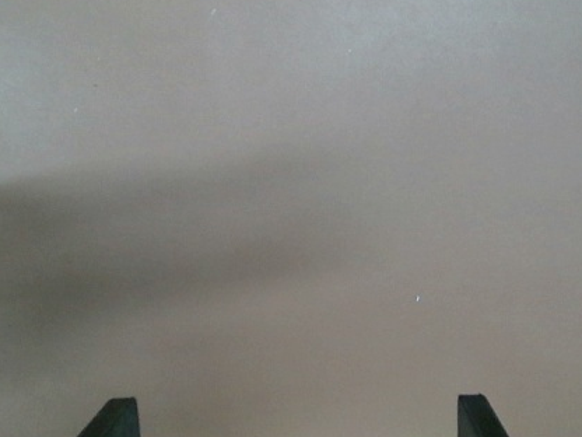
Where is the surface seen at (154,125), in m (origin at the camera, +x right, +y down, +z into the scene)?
(-0.152, -0.105, 0.621)

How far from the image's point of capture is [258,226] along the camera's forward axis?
0.642m

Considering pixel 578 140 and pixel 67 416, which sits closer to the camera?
pixel 578 140

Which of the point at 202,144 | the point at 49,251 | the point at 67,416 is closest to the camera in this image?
the point at 202,144

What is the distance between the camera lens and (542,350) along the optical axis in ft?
2.157

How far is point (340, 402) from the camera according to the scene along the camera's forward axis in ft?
2.279

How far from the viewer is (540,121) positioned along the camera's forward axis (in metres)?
0.587

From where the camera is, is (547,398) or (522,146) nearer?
(522,146)

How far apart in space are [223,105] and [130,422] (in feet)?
1.622

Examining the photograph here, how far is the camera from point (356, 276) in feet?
2.131

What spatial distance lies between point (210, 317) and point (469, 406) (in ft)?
1.846

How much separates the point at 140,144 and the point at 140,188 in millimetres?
50

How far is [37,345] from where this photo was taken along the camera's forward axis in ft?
2.302

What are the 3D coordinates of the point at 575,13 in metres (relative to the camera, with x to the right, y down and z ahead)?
(0.308, -0.223, 0.555)

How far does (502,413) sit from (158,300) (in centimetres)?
46.0

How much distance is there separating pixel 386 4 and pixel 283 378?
46.2 centimetres

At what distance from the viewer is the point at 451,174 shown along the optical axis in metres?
0.610

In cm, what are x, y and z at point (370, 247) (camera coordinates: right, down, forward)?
(9.4, 3.4, 63.9)

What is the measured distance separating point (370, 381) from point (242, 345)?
0.167m

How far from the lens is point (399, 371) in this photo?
67.8cm

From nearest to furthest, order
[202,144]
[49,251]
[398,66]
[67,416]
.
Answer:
[398,66] → [202,144] → [49,251] → [67,416]

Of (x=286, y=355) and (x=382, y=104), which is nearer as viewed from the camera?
(x=382, y=104)

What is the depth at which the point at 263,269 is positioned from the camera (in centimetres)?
65.6
